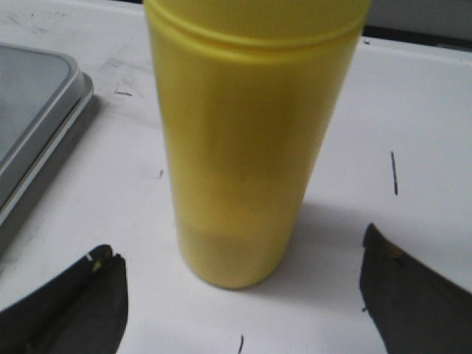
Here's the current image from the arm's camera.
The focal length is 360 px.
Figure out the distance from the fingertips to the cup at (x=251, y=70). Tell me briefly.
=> The cup at (x=251, y=70) is located 2.4in from the end effector's fingertips.
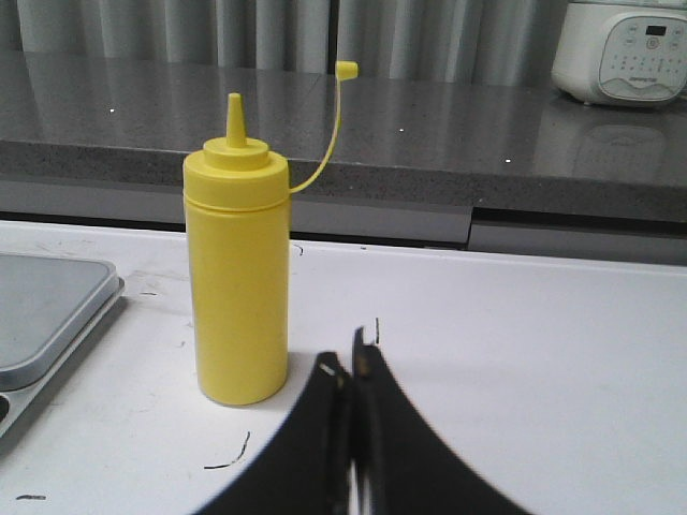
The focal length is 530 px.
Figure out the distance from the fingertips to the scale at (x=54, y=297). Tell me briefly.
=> The scale at (x=54, y=297) is located 14.1in from the end effector's fingertips.
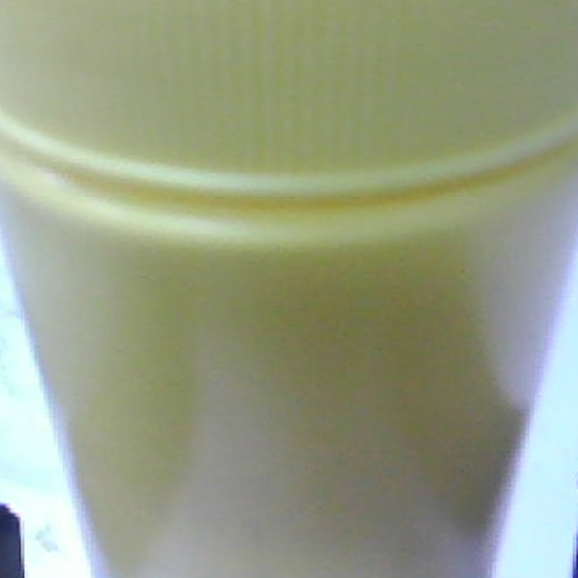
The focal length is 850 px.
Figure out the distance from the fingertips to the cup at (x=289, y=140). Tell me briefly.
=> The cup at (x=289, y=140) is located 2.4in from the end effector's fingertips.
